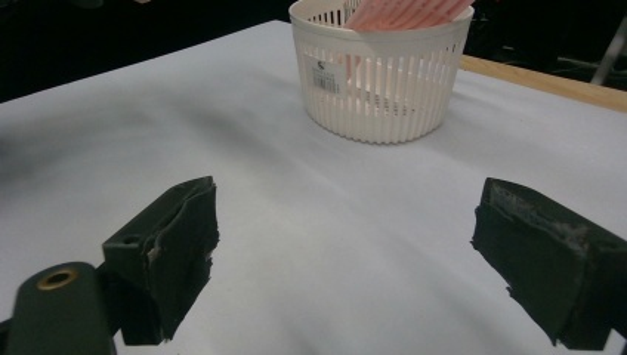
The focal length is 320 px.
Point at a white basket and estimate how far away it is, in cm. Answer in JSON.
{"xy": [377, 76], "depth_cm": 25.0}
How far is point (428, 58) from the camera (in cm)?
24.3
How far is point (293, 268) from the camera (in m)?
0.202
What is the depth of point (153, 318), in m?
0.064
